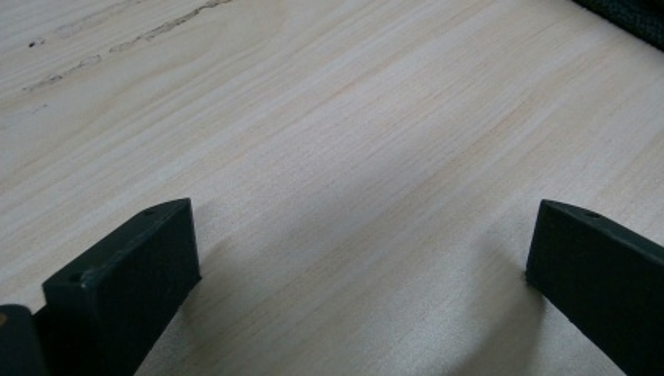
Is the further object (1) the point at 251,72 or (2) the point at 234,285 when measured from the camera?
(1) the point at 251,72

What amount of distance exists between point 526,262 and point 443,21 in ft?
0.347

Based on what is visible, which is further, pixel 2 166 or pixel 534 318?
pixel 2 166

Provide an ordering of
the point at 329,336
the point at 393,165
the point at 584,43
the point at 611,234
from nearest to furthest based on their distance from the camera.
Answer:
the point at 611,234
the point at 329,336
the point at 393,165
the point at 584,43

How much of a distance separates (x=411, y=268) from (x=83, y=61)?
148 millimetres

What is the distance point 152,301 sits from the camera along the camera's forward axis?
2.64 inches

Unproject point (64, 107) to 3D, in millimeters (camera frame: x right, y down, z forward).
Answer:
(-99, -30, 125)

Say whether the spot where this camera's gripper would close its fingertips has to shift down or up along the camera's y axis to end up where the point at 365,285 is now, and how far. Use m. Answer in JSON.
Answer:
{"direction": "down", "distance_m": 0.020}

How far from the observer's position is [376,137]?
0.389 ft

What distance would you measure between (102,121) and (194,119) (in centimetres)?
3.3

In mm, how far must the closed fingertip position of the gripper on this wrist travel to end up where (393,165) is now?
19

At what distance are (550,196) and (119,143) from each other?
0.145 meters

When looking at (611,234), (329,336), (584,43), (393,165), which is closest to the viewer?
(611,234)

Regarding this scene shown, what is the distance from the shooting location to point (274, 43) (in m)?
0.140

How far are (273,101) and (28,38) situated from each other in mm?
111

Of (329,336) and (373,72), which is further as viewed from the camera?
(373,72)

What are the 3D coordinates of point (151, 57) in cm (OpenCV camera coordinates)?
(-7.3, -5.3, 13.6)

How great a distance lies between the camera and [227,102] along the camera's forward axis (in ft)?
0.413

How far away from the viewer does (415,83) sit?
0.130 meters

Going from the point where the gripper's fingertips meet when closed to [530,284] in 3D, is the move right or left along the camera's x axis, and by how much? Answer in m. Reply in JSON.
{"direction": "right", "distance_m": 0.046}

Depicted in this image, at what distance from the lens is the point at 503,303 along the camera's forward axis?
0.094m

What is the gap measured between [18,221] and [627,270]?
0.157 metres

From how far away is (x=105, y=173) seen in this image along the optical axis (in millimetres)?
112

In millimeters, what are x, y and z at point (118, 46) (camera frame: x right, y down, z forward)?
(-88, -59, 139)

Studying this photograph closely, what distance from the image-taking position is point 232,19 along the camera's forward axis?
146 mm

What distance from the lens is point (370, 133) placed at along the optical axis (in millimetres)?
119

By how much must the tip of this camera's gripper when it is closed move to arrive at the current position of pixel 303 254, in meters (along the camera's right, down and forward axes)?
(-0.018, 0.012, -0.013)
